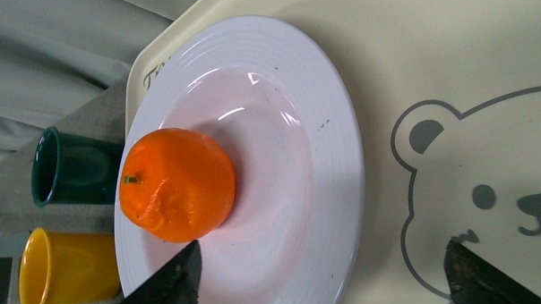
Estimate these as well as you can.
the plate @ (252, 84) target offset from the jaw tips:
1 inch to the left, then 0 inches up, then 6 inches forward
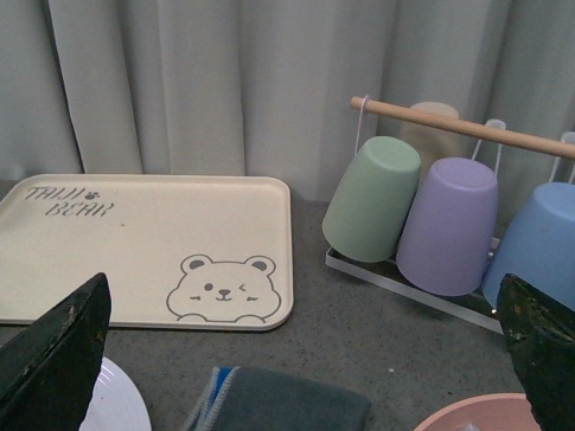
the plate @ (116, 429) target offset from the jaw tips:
4 inches to the left, then 10 inches down, then 5 inches forward
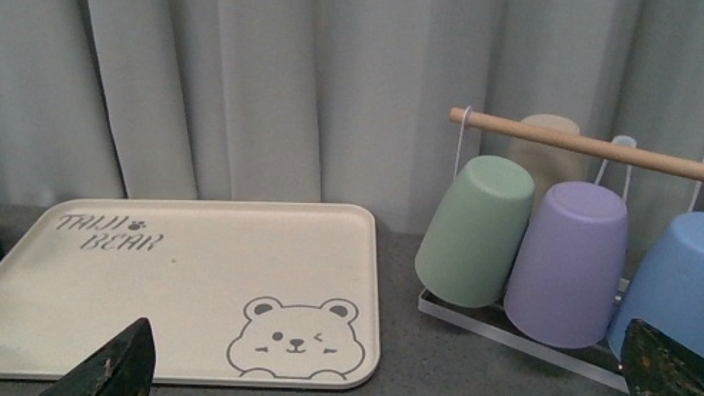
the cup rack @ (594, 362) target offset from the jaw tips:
8 inches to the right, then 10 inches down, then 10 inches forward
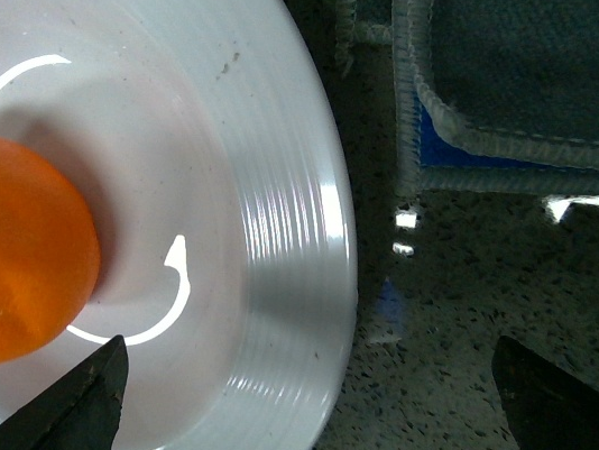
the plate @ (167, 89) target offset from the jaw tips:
1 inch to the left, then 2 inches up, then 2 inches forward
